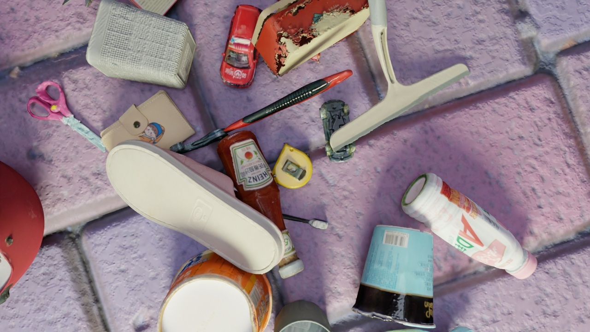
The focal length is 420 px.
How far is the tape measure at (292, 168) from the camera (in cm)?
60.8
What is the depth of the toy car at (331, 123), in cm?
60.9
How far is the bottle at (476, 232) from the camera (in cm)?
59.3
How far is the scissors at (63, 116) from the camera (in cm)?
61.3
